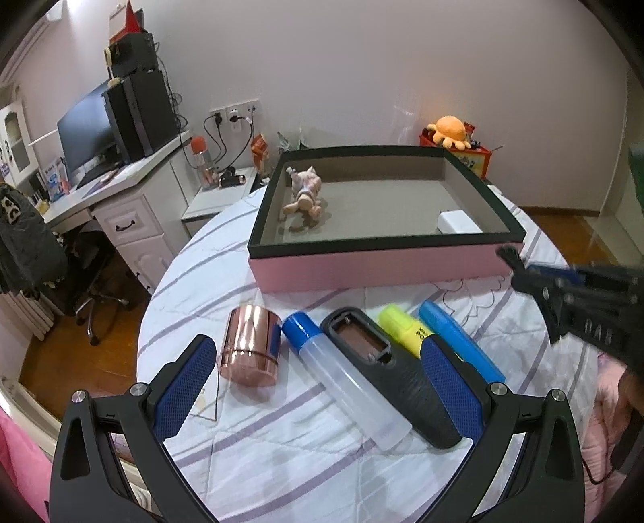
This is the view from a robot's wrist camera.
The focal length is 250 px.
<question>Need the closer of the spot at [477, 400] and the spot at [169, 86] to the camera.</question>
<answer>The spot at [477, 400], it seems.</answer>
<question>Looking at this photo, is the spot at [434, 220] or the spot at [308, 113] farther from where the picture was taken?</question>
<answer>The spot at [308, 113], by depth.</answer>
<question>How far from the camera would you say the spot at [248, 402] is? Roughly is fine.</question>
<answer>I'd say 16 centimetres.</answer>
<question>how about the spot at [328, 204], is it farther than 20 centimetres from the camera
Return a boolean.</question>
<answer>true</answer>
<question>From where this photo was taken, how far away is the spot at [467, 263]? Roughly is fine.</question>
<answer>It's 21 centimetres away.</answer>
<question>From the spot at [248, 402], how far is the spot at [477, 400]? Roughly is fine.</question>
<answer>They're about 16 centimetres apart.</answer>
